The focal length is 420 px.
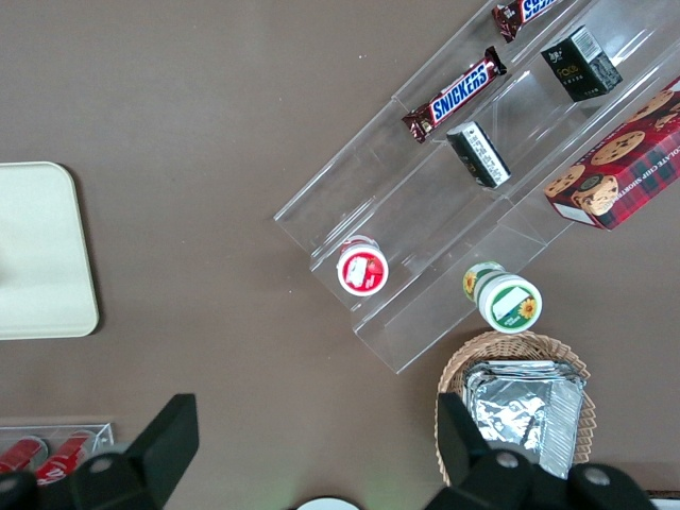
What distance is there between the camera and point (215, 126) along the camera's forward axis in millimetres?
569

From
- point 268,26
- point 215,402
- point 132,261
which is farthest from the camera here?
point 215,402

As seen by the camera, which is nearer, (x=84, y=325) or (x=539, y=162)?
(x=539, y=162)

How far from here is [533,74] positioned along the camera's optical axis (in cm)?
55.4

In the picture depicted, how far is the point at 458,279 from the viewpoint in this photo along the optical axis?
52.7 cm

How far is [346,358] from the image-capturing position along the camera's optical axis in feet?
2.127

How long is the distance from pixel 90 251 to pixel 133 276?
68 mm

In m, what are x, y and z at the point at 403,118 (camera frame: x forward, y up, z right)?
(0.531, 0.168, 0.071)

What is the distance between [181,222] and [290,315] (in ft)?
0.675

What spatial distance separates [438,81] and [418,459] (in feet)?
1.906

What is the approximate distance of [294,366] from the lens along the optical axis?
2.136 ft

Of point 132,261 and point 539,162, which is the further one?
point 132,261

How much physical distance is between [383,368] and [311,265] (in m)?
0.206

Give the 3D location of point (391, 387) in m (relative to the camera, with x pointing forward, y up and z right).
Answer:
(0.663, -0.213, 0.071)

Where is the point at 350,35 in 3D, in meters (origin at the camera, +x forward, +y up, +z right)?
(0.545, 0.279, 0.005)

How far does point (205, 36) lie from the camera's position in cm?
54.3

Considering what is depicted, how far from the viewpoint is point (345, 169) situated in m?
0.581

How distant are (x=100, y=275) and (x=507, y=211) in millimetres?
570

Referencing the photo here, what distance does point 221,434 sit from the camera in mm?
678

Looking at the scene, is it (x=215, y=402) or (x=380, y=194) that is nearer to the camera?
(x=380, y=194)

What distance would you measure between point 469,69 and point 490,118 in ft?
0.372

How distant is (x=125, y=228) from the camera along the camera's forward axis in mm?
601

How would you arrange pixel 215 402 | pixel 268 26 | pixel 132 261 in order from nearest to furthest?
pixel 268 26
pixel 132 261
pixel 215 402
